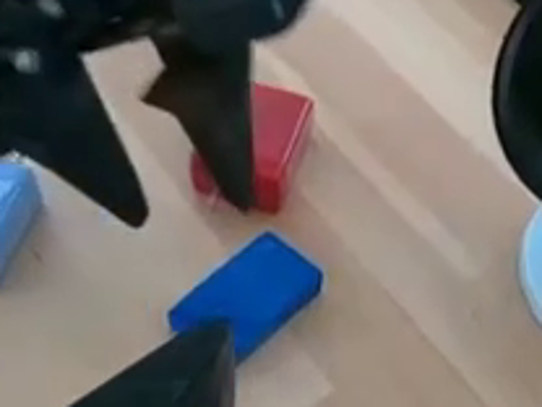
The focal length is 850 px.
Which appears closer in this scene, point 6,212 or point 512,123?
point 512,123

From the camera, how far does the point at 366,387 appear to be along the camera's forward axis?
35.8cm

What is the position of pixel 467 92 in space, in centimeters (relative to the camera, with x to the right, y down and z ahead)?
(10.9, -6.1, 46.1)

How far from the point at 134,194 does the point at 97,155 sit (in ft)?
0.077

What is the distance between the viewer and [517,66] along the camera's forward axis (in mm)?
288

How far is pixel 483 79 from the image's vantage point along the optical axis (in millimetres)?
466

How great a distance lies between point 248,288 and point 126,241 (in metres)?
0.070

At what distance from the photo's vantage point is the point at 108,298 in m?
0.384

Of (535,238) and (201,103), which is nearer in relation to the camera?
(201,103)

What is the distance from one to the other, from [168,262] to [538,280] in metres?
0.171

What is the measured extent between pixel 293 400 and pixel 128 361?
0.237ft

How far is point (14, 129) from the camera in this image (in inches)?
9.86

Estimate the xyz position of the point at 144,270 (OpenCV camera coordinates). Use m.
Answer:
(-0.057, 0.031, 0.394)

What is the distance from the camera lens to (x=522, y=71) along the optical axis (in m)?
0.291

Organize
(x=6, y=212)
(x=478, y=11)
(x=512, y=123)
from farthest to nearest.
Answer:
(x=478, y=11) > (x=6, y=212) > (x=512, y=123)

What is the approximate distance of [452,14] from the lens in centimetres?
49.9

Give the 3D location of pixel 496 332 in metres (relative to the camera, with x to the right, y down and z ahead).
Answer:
(0.101, 0.058, 0.372)

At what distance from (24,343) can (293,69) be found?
204 mm

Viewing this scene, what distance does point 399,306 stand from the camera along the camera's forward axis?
38.1 centimetres

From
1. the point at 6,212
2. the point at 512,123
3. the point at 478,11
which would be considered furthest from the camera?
the point at 478,11

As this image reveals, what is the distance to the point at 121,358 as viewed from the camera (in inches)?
14.47

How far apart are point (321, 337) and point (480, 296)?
0.251 ft
